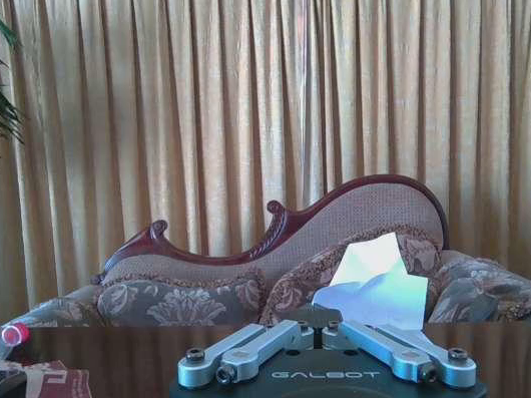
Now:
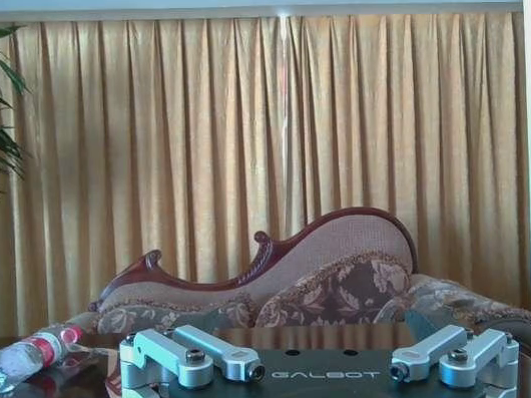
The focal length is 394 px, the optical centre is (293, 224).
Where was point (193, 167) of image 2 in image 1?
[203, 130]
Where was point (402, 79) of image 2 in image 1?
[437, 28]
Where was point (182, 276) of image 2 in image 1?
[193, 247]
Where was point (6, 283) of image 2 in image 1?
[14, 252]
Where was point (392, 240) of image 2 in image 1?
[421, 211]
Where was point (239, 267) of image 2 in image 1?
[253, 239]
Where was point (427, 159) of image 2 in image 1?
[462, 121]
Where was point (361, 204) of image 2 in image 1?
[386, 171]
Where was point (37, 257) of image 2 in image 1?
[44, 225]
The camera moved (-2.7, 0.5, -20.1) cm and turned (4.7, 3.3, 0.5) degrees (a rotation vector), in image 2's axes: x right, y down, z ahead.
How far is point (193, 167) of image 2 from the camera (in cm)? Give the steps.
In image 1: (203, 130)
Lens distortion: small
Without the rotation = (203, 130) rotated by (-4.7, -3.3, -0.5) degrees = (180, 163)
Parallax in x = 180 − 193 = -13 px
Pixels from centre = 180 − 293 = -113 px
Depth = (focal length × move right − pixels from centre × move ahead) / parallax = (394 × (-2.7) − (-113) × (-20.1)) / (-13) = (-1063.8 − 2271.3) / (-13) = -3335.1 / (-13) = 256.5 cm
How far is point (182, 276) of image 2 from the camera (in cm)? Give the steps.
In image 1: (193, 247)
Lens distortion: small
Without the rotation = (193, 247) rotated by (-4.7, -3.3, -0.5) degrees = (168, 281)
Parallax in x = 168 − 182 = -14 px
Pixels from centre = 168 − 293 = -125 px
Depth = (focal length × move right − pixels from centre × move ahead) / parallax = (394 × (-2.7) − (-125) × (-20.1)) / (-14) = (-1063.8 − 2512.5) / (-14) = -3576.3 / (-14) = 255.5 cm
